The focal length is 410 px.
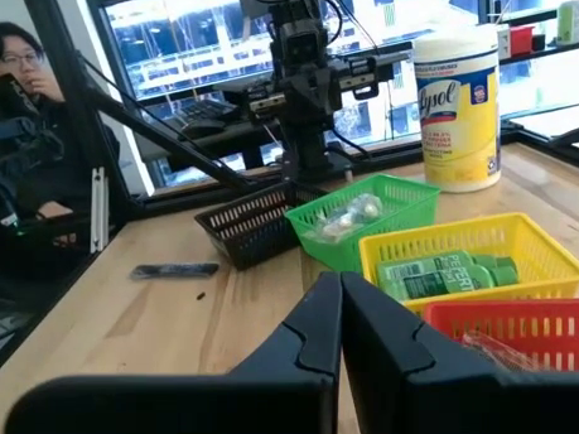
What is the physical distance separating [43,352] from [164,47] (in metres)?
3.234

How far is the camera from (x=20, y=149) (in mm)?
886

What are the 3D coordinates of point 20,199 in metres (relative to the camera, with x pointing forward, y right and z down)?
(0.834, -0.534, -0.034)

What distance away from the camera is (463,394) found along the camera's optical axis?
41 millimetres

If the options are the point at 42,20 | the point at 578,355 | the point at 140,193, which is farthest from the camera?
the point at 140,193

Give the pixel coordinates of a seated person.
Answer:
(14, 82)

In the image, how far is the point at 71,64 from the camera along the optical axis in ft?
2.187

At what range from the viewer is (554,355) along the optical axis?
0.855 ft

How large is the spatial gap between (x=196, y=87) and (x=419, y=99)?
304.8 cm

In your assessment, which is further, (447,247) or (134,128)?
(134,128)

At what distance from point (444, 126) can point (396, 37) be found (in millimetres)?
3257

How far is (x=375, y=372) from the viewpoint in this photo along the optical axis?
71mm

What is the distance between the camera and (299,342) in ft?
0.220

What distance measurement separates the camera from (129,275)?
56.7 centimetres

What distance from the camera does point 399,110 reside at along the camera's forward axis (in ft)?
10.426

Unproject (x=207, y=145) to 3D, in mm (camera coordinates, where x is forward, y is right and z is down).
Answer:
(1039, -204, -179)

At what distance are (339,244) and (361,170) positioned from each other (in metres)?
0.371

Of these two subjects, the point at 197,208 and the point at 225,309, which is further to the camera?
the point at 197,208
